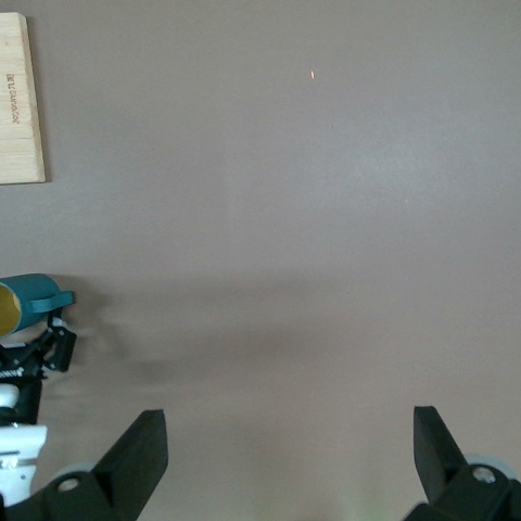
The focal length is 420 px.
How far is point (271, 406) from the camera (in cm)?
67.2
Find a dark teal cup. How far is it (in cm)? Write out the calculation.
Pixel: (8, 304)
Edge pixels: (15, 275), (23, 328)
Apparent span = sqrt((23 - 15)^2 + (328 - 275)^2) = 54 px
Actual span: about 7.7 cm
Distance = focal length * actual span / apparent span = 420 * 7.7 / 54 = 59.9 cm
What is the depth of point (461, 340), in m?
0.652
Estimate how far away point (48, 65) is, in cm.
61.4
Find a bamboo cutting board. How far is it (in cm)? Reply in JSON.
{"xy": [5, 156], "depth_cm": 61.7}
